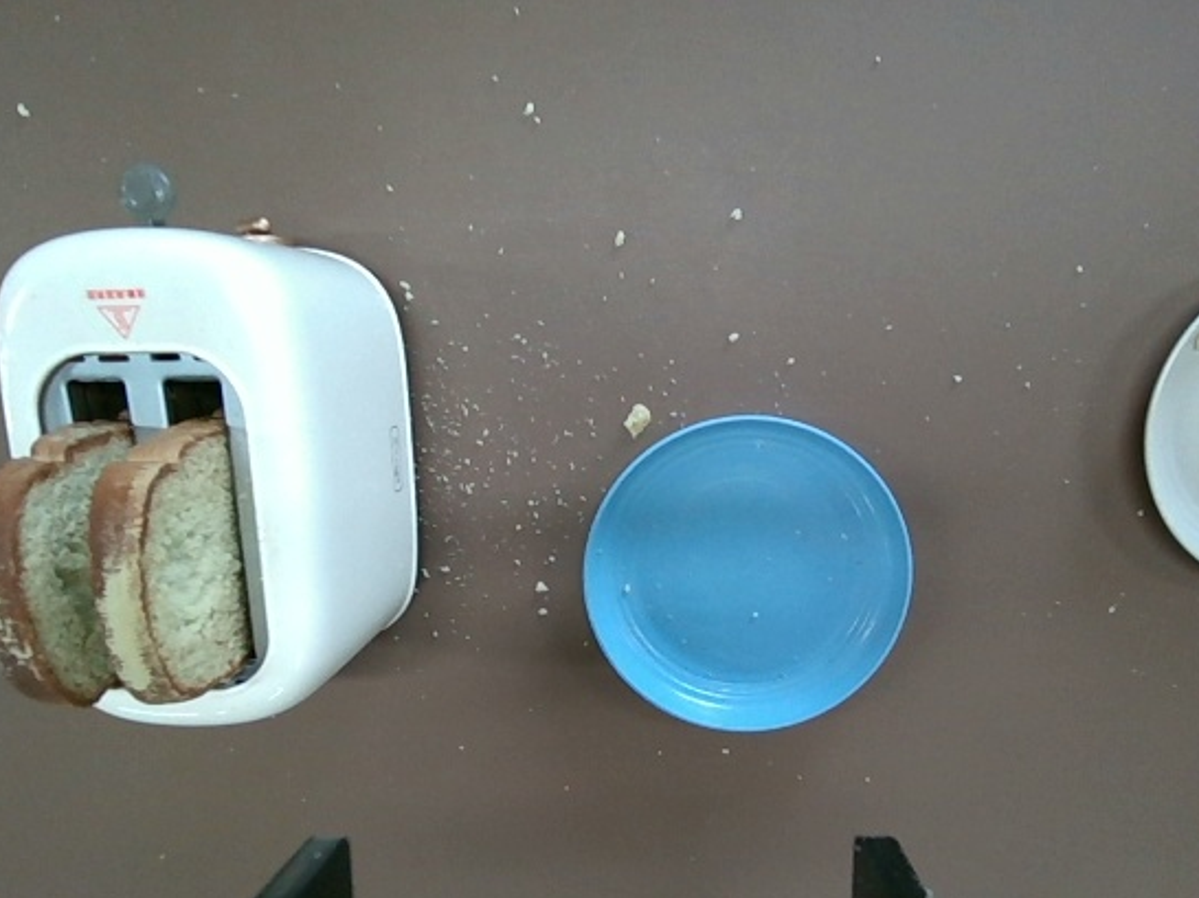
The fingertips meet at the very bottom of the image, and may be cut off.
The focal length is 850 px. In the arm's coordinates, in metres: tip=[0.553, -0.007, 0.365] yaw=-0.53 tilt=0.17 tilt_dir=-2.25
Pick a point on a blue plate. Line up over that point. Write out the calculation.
Blue plate: at (747, 558)
Spot straight below the gripper: (657, 487)
Gap right in the image ~ 0.055 m
Gap up in the image ~ -0.047 m
Image right, in the arm's axes = (cos(yaw), sin(yaw)) = (cos(-0.53), sin(-0.53)) = (0.863, -0.506)
Image up, in the arm's axes = (-sin(yaw), cos(yaw)) = (0.506, 0.863)
Move = gap right * image right + gap up * image up = 0.055 * (0.863, -0.506) + (-0.047) * (0.506, 0.863) = (0.024, -0.068) m
Target = tip + move = (0.553, -0.007) + (0.024, -0.068) = (0.577, -0.075) m
Length of the move = sqrt(0.024**2 + (-0.068)**2) = 0.072 m
Lined up to begin with (within 0.02 m)? 0.072 >= 0.02, so no
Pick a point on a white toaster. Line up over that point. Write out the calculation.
White toaster: at (157, 326)
Spot straight below the gripper: (657, 487)
Gap right in the image ~ -0.202 m
Gap up in the image ~ 0.101 m
Image right, in the arm's axes = (cos(yaw), sin(yaw)) = (cos(-0.53), sin(-0.53)) = (0.863, -0.506)
Image up, in the arm's axes = (-sin(yaw), cos(yaw)) = (0.506, 0.863)
Move = gap right * image right + gap up * image up = -0.202 * (0.863, -0.506) + 0.101 * (0.506, 0.863) = (-0.123, 0.189) m
Target = tip + move = (0.553, -0.007) + (-0.123, 0.189) = (0.430, 0.182) m
Length of the move = sqrt((-0.123)**2 + 0.189**2) = 0.225 m
Lined up to begin with (within 0.02 m)? 0.225 >= 0.02, so no
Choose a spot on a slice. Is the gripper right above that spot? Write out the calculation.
Slice: at (29, 552)
Spot straight below the gripper: (657, 487)
Gap right in the image ~ -0.225 m
Gap up in the image ~ 0.021 m (measured parallel to the ground, though from here the point appears below the landing spot)
Image right, in the arm's axes = (cos(yaw), sin(yaw)) = (cos(-0.53), sin(-0.53)) = (0.863, -0.506)
Image up, in the arm's axes = (-sin(yaw), cos(yaw)) = (0.506, 0.863)
Move = gap right * image right + gap up * image up = -0.225 * (0.863, -0.506) + 0.021 * (0.506, 0.863) = (-0.184, 0.132) m
Target = tip + move = (0.553, -0.007) + (-0.184, 0.132) = (0.369, 0.125) m
Length of the move = sqrt((-0.184)**2 + 0.132**2) = 0.226 m
Lined up (within 0.02 m)? 0.226 >= 0.02, so no
